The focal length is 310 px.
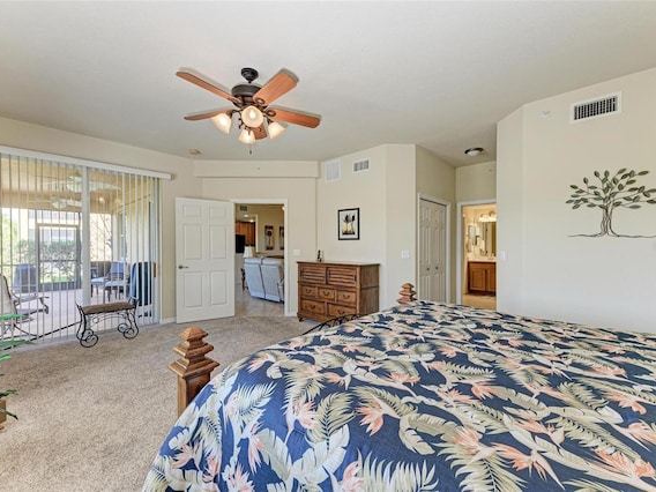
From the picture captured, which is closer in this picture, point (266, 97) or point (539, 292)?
point (266, 97)

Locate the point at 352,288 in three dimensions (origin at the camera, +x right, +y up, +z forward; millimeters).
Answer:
(340, -580, 4289)

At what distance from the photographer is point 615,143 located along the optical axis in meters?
2.78

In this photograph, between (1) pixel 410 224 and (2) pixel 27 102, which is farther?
(1) pixel 410 224

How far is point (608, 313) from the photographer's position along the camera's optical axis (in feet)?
9.25

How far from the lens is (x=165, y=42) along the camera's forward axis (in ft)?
7.15

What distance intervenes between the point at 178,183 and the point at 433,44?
13.9ft

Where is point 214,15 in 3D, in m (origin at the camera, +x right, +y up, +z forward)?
(-0.71, 1.44, 1.93)

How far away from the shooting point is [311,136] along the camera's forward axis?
414 cm

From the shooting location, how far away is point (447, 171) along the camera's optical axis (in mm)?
5497

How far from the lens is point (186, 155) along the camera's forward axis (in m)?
4.92

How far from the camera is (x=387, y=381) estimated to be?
1.05m

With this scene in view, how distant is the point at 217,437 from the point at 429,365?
0.79 m

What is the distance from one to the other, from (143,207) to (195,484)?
183 inches

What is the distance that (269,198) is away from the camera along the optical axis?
5.34 meters

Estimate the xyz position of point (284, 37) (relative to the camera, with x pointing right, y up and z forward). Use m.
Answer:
(-0.30, 1.43, 2.14)

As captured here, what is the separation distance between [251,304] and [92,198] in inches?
129

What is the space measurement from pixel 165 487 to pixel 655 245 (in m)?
3.74

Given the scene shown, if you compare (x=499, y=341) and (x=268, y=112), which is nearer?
(x=499, y=341)

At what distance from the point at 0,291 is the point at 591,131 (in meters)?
6.07

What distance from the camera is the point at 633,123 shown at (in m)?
2.70

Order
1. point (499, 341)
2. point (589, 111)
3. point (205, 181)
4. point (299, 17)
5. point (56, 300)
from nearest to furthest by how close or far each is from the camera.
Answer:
1. point (499, 341)
2. point (299, 17)
3. point (589, 111)
4. point (56, 300)
5. point (205, 181)

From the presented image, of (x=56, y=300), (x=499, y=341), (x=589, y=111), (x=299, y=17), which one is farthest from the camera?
(x=56, y=300)
